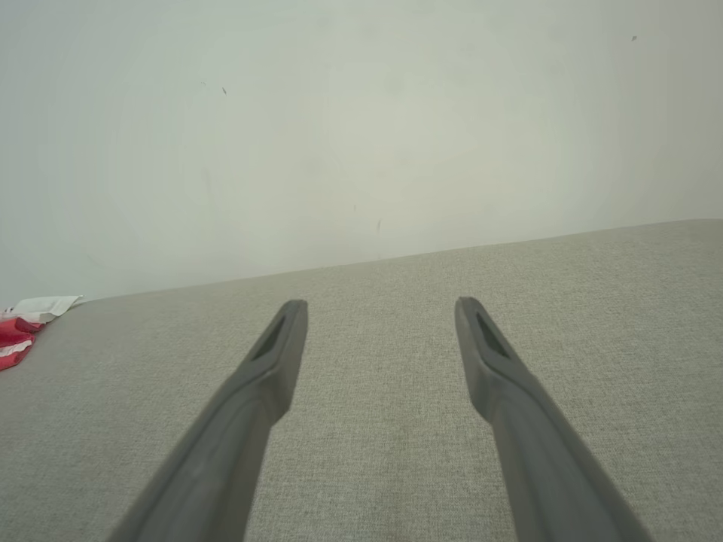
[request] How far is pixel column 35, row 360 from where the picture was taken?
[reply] 433 millimetres
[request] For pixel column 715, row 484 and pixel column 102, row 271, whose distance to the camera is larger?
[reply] pixel column 102, row 271
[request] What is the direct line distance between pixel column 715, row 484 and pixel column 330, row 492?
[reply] 192 millimetres
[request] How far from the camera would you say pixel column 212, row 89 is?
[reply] 599 millimetres
